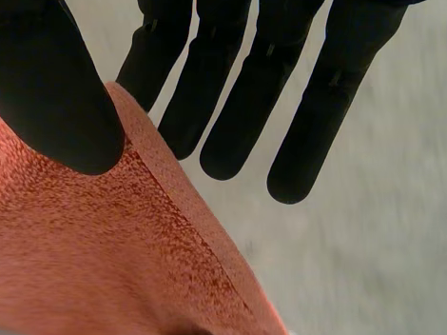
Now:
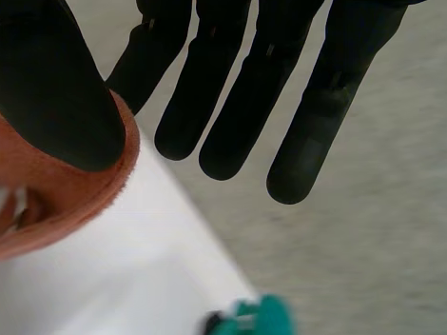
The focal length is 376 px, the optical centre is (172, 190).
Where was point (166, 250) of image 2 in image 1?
out of view
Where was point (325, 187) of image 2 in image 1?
[403, 271]
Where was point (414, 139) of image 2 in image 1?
out of view
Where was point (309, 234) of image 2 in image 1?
[405, 322]
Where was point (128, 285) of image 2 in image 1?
out of view
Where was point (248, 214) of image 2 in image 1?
[334, 316]
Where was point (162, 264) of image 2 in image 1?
out of view
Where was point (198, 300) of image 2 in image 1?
out of view
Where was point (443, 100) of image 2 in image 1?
out of view
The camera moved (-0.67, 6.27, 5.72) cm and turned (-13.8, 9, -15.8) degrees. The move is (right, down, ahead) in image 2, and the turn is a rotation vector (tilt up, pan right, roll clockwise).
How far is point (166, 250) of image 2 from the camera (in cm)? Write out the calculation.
In image 1: out of view, so can't triangulate
Depth by eye ≈ 47.1 cm
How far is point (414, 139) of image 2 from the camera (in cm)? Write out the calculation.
In image 1: out of view, so can't triangulate
Depth by eye ≈ 52.9 cm
